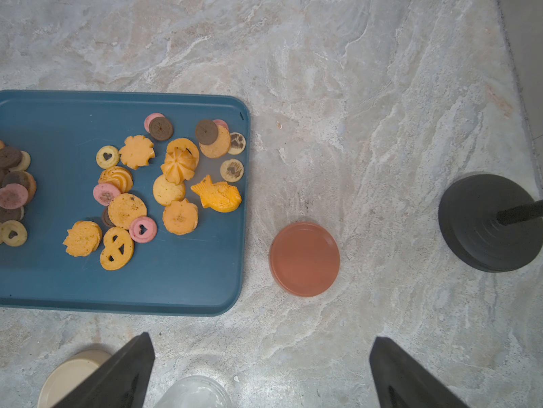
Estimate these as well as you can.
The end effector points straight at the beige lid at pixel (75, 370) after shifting 21.3 cm to the left and 17.4 cm down.
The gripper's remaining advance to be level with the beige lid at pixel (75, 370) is 9.5 cm.
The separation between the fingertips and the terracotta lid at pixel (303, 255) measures 18.1 cm.
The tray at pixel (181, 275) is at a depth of 28.2 cm.
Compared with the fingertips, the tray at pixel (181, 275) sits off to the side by 9.9 cm to the left.
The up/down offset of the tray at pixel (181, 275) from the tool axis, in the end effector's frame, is 9.9 cm down.
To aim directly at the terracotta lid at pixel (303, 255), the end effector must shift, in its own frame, down.
